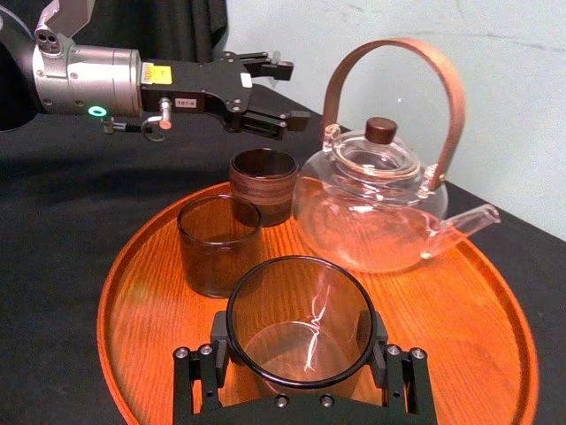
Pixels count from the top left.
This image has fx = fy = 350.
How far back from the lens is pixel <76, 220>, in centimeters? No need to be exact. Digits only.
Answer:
36
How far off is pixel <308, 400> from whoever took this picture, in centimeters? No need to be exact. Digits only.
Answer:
13
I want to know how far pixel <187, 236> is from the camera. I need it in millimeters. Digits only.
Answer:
250
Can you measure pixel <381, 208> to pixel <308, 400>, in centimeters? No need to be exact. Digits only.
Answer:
18
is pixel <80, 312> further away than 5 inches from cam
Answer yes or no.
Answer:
yes
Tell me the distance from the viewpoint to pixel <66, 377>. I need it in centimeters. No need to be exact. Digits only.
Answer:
22
